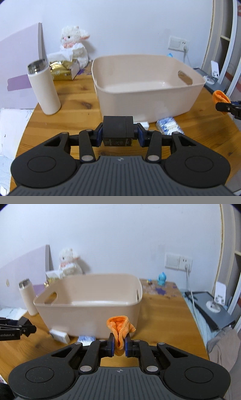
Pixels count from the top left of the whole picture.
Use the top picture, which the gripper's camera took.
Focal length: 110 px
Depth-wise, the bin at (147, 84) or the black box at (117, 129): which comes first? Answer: black box
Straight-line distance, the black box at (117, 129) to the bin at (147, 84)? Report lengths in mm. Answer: 317
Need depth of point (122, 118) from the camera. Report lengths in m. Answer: 0.139
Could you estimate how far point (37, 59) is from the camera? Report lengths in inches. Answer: 18.4
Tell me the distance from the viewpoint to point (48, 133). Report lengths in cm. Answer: 23.5
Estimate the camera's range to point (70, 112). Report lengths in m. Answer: 0.300
